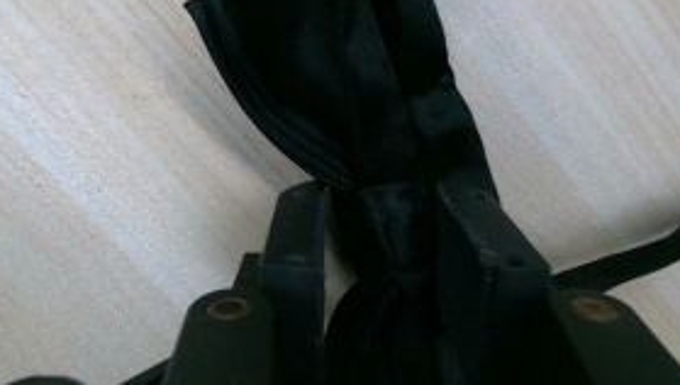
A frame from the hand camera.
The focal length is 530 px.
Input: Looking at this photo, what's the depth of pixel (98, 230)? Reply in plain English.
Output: Looks like 10.6 cm.
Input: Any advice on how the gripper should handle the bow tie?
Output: Grip it gently around the center knot so the soft loops don't get crushed or creased.
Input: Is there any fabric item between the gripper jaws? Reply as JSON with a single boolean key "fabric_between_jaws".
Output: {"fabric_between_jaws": true}
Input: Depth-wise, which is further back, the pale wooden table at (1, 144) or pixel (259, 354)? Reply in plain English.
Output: The more distant is the pale wooden table at (1, 144).
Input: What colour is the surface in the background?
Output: The surface is a pale beige with lighter streaks.
